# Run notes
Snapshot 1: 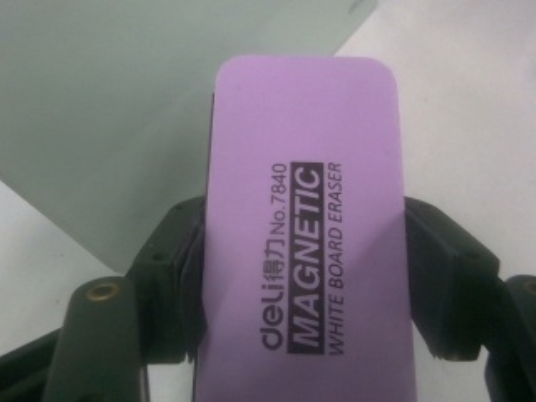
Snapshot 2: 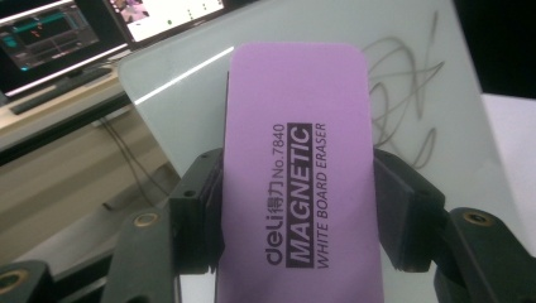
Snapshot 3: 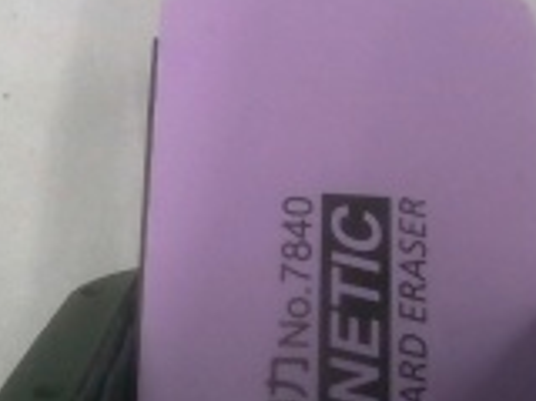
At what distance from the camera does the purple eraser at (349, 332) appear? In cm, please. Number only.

7.4

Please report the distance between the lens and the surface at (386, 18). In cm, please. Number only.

8.5

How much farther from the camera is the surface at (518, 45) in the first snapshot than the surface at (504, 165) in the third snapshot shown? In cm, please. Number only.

13.9

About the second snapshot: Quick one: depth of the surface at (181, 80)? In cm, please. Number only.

11.7

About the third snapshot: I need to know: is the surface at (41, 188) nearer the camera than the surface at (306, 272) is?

no

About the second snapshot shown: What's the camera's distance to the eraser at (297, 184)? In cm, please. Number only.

8.4

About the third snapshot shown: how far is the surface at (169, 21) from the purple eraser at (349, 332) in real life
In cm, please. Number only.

3.9

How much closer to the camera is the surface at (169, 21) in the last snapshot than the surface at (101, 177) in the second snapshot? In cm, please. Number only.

113.0

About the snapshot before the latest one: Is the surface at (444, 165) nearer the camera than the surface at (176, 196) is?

no

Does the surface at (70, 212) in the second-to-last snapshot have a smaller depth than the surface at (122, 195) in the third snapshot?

no

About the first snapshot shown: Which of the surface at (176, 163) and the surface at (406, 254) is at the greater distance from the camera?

surface at (176, 163)

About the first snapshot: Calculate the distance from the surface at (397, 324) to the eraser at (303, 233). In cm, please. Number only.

2.9

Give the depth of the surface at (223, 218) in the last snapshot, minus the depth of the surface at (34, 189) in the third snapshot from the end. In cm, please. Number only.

-2.8

